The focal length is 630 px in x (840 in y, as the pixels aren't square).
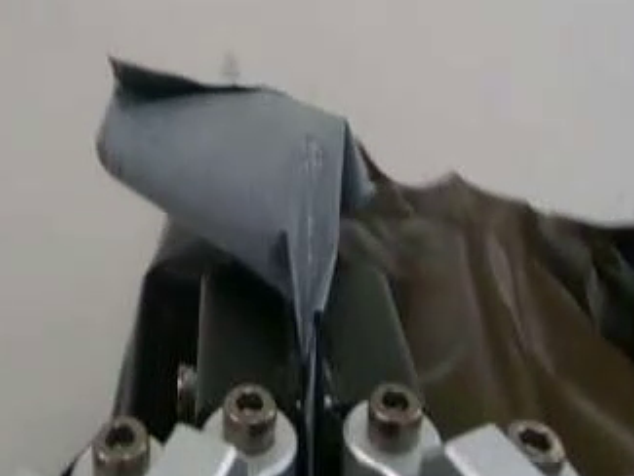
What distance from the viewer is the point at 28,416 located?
15.33 inches

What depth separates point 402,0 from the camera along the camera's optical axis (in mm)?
549

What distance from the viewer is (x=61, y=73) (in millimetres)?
399

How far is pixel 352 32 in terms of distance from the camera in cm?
52.2

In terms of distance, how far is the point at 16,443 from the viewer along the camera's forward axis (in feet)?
1.265

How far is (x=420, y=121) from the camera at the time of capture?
561mm

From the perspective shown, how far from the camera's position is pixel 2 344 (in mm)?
381

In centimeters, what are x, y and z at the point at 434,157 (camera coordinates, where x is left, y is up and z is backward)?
(-9.8, 5.2, -57.0)

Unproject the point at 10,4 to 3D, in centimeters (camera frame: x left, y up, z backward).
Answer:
(19.4, 11.1, -38.1)

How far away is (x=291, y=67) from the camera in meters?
0.494

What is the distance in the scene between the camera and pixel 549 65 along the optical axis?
64.5cm

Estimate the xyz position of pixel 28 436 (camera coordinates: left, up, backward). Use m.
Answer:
(0.187, -0.097, -0.389)

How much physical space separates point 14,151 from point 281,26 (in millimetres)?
210
